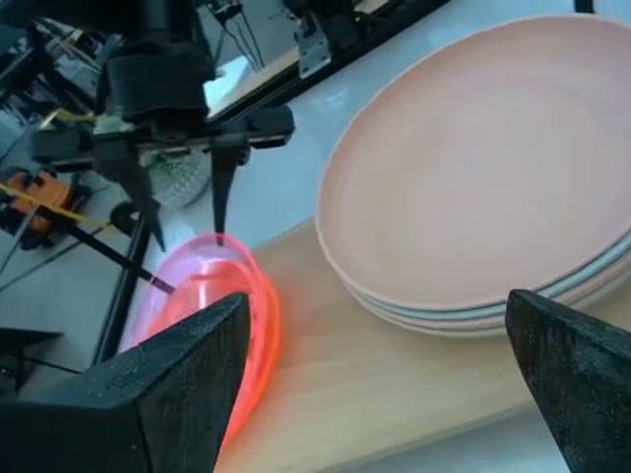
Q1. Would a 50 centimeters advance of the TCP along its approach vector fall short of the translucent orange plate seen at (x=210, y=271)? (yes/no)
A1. no

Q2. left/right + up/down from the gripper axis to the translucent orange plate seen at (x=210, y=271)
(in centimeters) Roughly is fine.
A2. left: 12 centimeters, then down: 9 centimeters

